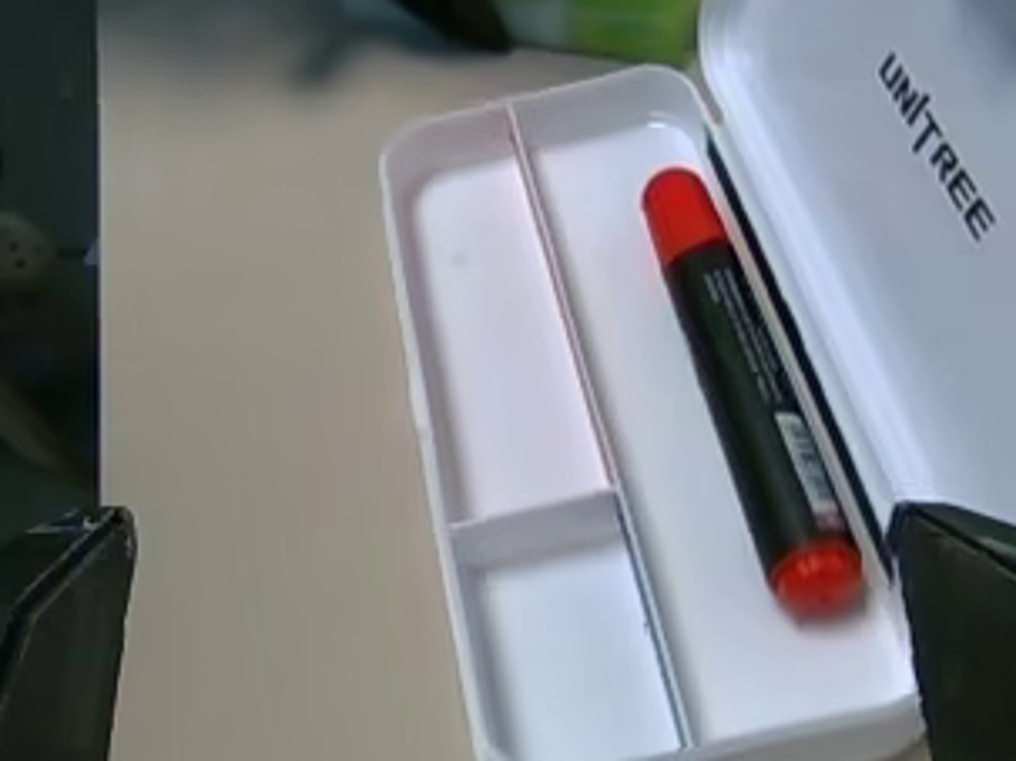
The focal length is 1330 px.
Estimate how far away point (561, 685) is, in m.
0.265
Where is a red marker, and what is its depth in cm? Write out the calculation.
Position in the image: (786, 494)
Opposite edges: (707, 408), (789, 378)
Size in pixels = sqrt((789 - 707)^2 + (408 - 378)^2) = 87 px
Physical size ≈ 1.8 cm
Depth = focal length * physical size / size in pixels = 1330 * 1.8 / 87 = 27.5 cm
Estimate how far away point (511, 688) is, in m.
0.268
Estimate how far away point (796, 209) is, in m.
0.314
